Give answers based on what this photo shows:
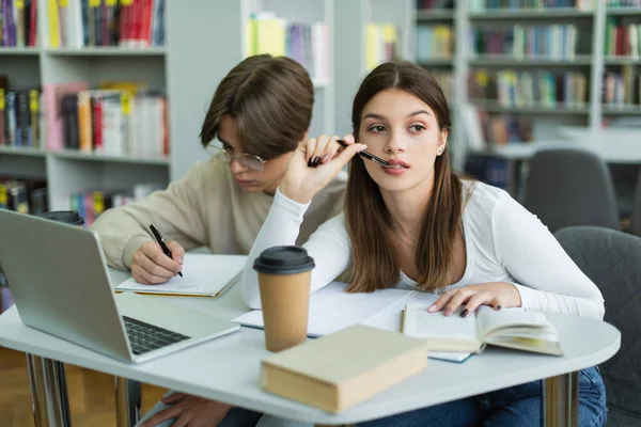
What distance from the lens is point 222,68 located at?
9.45ft

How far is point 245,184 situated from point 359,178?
35cm

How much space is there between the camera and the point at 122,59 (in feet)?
11.9

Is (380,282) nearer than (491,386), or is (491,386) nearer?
(491,386)

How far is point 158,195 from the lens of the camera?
2.09m

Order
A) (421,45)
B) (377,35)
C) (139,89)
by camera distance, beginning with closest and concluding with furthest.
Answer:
(139,89) → (377,35) → (421,45)

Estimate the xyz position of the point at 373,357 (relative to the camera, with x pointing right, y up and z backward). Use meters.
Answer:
(0.07, -0.19, -1.04)

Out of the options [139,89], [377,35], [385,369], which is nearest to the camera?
[385,369]

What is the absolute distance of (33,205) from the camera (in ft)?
12.1

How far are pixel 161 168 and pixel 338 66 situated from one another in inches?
51.9

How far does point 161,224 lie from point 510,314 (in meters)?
1.10

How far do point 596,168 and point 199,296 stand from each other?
6.92 feet

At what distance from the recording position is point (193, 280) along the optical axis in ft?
5.41

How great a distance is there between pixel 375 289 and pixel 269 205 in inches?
21.8

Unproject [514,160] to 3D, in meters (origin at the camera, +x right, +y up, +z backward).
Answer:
(1.21, 0.33, -4.82)

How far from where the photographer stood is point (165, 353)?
1.20 metres

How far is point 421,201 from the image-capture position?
161 cm

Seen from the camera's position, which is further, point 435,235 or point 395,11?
point 395,11

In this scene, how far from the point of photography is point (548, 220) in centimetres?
327

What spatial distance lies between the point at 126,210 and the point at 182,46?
1170 millimetres

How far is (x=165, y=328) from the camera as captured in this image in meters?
1.31

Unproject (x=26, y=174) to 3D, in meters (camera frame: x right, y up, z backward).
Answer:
(-1.50, 0.20, -3.94)

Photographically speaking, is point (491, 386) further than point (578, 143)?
No
